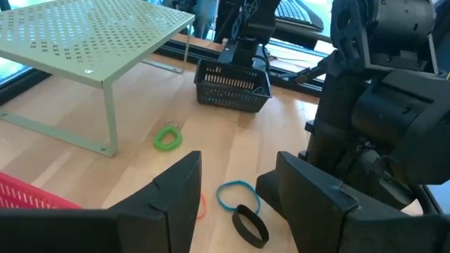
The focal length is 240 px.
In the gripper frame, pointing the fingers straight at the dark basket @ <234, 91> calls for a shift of 2 cm to the right and 5 cm down.
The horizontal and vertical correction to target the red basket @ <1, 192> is 23 cm to the left and 10 cm down.
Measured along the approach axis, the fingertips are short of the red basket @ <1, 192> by 11 cm.
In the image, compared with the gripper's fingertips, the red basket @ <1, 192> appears lower.
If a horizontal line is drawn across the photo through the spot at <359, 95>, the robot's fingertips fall below it.
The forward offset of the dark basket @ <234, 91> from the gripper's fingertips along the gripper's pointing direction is 36 cm.
